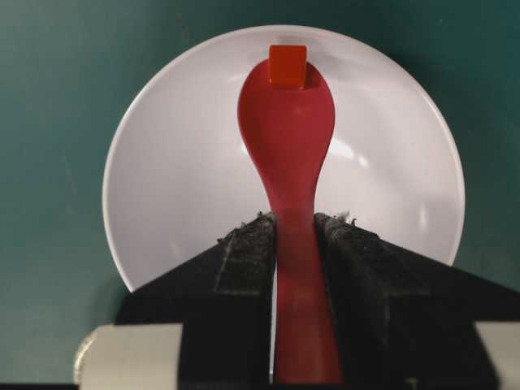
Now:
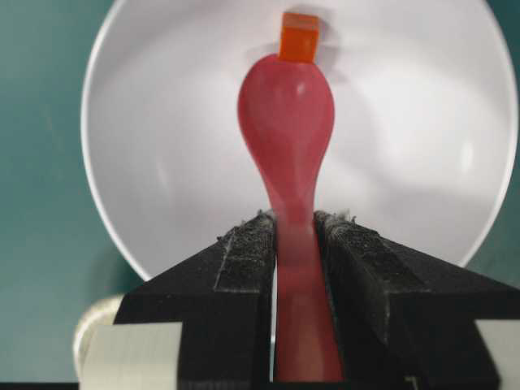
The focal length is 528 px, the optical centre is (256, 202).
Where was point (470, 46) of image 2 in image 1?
[430, 136]
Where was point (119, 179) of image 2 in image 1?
[130, 226]
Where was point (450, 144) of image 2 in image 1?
[412, 211]
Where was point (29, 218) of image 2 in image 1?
[41, 247]
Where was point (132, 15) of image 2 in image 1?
[153, 92]
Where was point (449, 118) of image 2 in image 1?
[412, 189]
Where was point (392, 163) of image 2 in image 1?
[364, 221]
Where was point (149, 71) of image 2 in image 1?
[162, 135]
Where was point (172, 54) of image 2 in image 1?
[182, 120]
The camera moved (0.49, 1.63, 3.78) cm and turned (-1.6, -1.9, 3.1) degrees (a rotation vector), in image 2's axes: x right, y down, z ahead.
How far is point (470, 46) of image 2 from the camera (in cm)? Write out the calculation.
In image 1: (430, 136)
Lens distortion: small
Without the rotation = (430, 136) rotated by (1.6, 1.9, -3.1) degrees = (446, 110)
Shift in y = 110 − 46 = 64 px
Pixels from centre = 110 − 202 = -92 px
Depth = (focal length × move down − pixels from centre × move ahead) / shift = (528 × 1.63 − (-92) × 3.78) / 64 = (860.64 − (-347.76)) / 64 = 1208.4 / 64 = 18.9 cm
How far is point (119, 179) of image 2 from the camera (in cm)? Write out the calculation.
In image 1: (130, 226)
Lens distortion: small
Without the rotation = (130, 226) rotated by (1.6, 1.9, -3.1) degrees = (150, 217)
Shift in y = 217 − 179 = 38 px
Pixels from centre = 217 − 202 = 15 px
Depth = (focal length × move down − pixels from centre × move ahead) / shift = (528 × 1.63 − 15 × 3.78) / 38 = (860.64 − 56.7) / 38 = 803.94 / 38 = 21.2 cm
